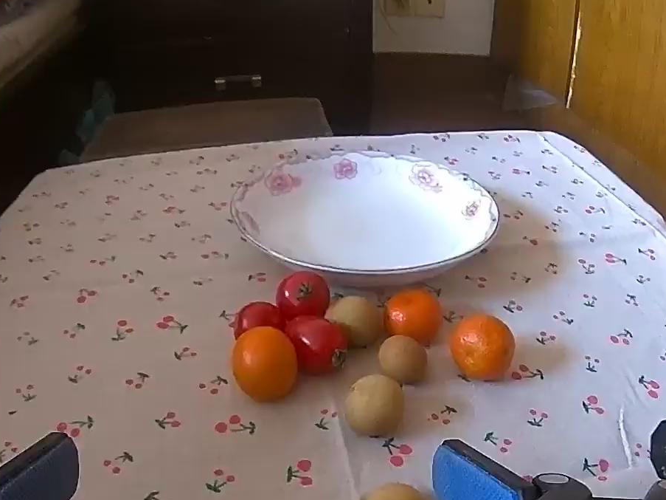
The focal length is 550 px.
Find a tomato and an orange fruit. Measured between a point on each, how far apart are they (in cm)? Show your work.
Tomato: at (320, 341), depth ≈ 27.8 cm
Orange fruit: at (262, 351), depth ≈ 26.7 cm
Difference across the image ≈ 2.9 cm
Depth difference = 27.8 − 26.7 = 1.1 cm
Total distance = √(difference across the image² + depth difference²) = √(2.9² + 1.1²) = 3.1 cm
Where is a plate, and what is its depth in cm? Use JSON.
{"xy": [365, 218], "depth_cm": 40.5}
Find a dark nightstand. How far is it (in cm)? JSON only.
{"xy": [246, 8], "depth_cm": 95.0}
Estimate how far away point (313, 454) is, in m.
0.250
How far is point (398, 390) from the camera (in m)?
0.252
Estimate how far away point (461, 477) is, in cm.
11.9
